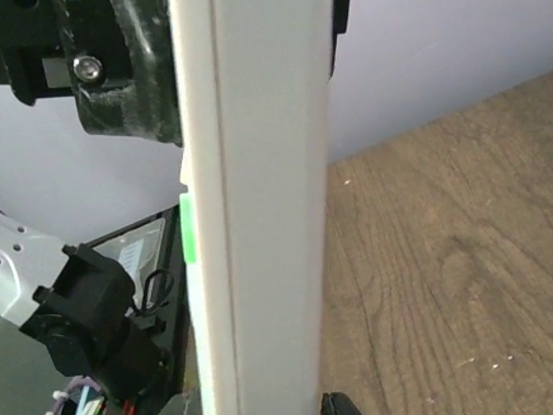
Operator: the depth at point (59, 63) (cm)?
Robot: Estimated at 14.8 centimetres.
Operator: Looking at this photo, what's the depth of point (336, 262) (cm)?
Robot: Depth: 49.6 centimetres.
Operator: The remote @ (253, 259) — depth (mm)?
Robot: Maybe 57 millimetres.
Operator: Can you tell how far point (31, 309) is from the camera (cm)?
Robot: About 37.2 centimetres.
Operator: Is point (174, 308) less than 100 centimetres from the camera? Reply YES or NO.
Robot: YES.
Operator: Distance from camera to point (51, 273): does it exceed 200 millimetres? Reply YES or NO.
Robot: YES.
